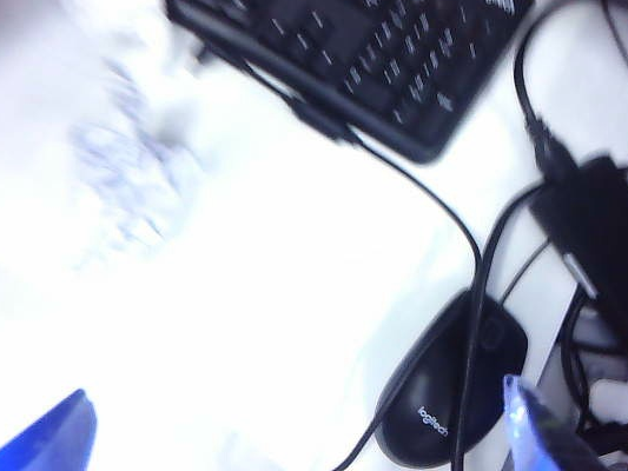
> Under 100 mm from my fingertips to the mouse at (451,382)?
a. No
b. Yes
a
